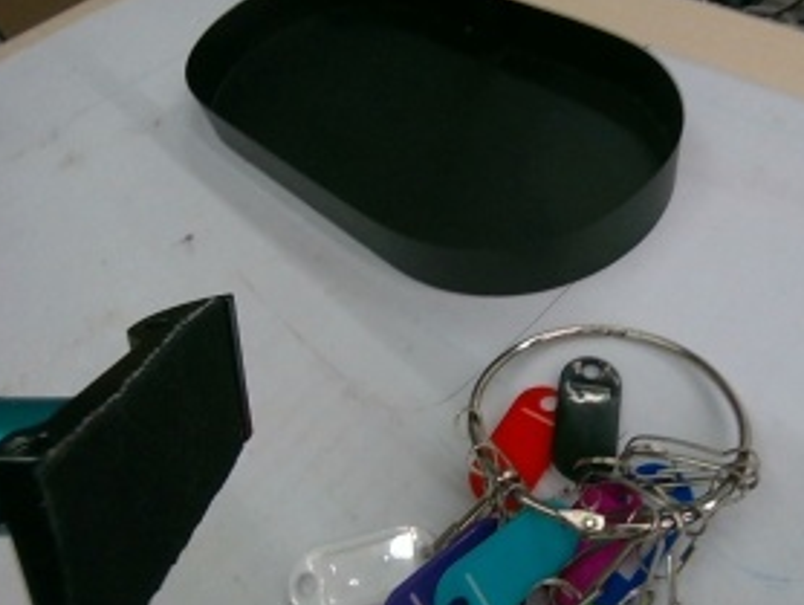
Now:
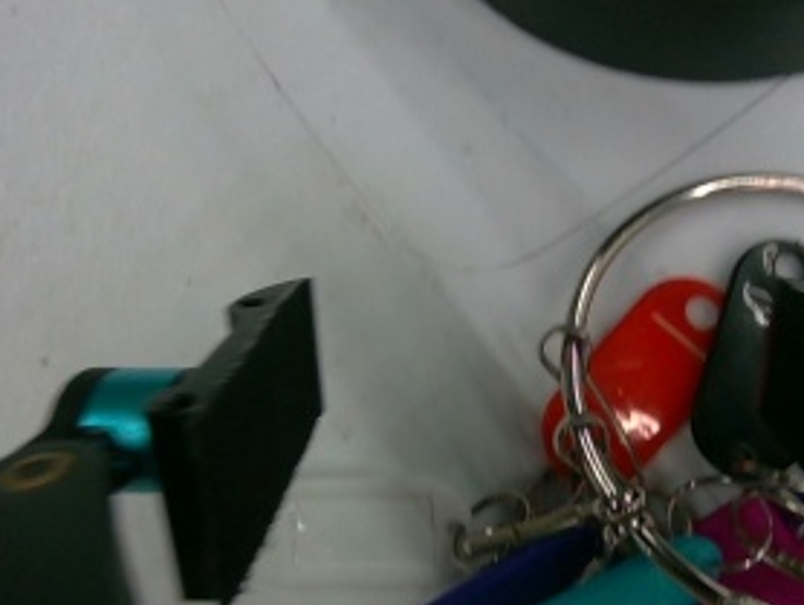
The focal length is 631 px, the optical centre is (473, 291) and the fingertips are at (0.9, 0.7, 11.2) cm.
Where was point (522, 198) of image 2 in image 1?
[441, 366]
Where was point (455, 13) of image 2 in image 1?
[395, 285]
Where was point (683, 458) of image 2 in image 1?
[552, 481]
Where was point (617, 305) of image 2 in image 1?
[502, 408]
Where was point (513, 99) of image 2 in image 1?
[432, 320]
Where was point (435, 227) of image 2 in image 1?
[395, 391]
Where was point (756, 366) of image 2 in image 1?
[581, 420]
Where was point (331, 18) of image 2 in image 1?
[327, 298]
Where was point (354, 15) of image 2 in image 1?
[340, 295]
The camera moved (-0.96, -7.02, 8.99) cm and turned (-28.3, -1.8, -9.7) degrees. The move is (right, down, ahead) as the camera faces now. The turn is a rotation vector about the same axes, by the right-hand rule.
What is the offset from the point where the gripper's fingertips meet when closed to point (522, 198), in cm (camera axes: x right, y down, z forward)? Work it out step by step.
Match in image 1: (441, 366)
Lens distortion: small
Corrected for the turn = (441, 366) rotated by (28.3, 1.8, 9.7) degrees = (475, 38)
Disparity in y = 38 - 198 = -160 px
Pixels from centre = 38 - 291 = -253 px
Depth = (focal length * move down - pixels from centre * move ahead) / disparity = (631 * (-7.02) - (-253) * 8.99) / (-160) = (-4429.62 - (-2274.47)) / (-160) = -2155.15 / (-160) = 13.5 cm
Right of the camera = (x - centre x) * depth / focal length = (522 - 473) * 13.5 / 631 = 1.0 cm
Down from the camera = (y - centre y) * depth / focal length = (198 - 291) * 13.5 / 631 = -2.0 cm
From the fingertips = (right, down, depth) - fingertips = (1.0, -2.0, 13.5) - (0.9, 0.7, 11.2) = (0.1, -2.7, 2.3) cm
If I closed now, would that point be between the fingertips? no
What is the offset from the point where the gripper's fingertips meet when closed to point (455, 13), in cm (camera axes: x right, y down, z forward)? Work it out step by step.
Match in image 1: (395, 285)
Lens distortion: small
Corrected for the turn = (395, 285) rotated by (28.3, 1.8, 9.7) degrees = (437, -69)
Disparity in y = -69 - 13 = -82 px
Pixels from centre = -69 - 291 = -360 px
Depth = (focal length * move down - pixels from centre * move ahead) / disparity = (631 * (-7.02) - (-360) * 8.99) / (-82) = (-4429.62 - (-3236.4)) / (-82) = -1193.22 / (-82) = 14.6 cm
Right of the camera = (x - centre x) * depth / focal length = (455 - 473) * 14.6 / 631 = -0.4 cm
Down from the camera = (y - centre y) * depth / focal length = (13 - 291) * 14.6 / 631 = -6.4 cm
From the fingertips = (right, down, depth) - fingertips = (-0.4, -6.4, 14.6) - (0.9, 0.7, 11.2) = (-1.3, -7.1, 3.4) cm
If I closed now, would that point be between the fingertips? no
